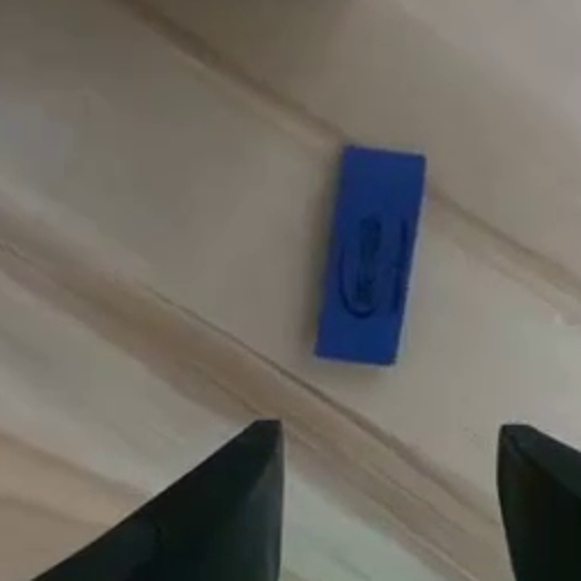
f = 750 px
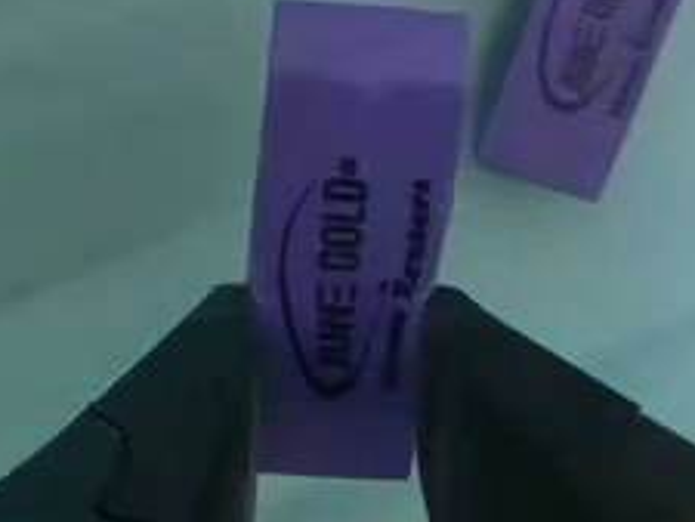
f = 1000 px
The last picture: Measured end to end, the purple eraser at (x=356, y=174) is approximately 1.9 inches.
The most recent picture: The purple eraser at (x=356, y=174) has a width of 0.7 inches.
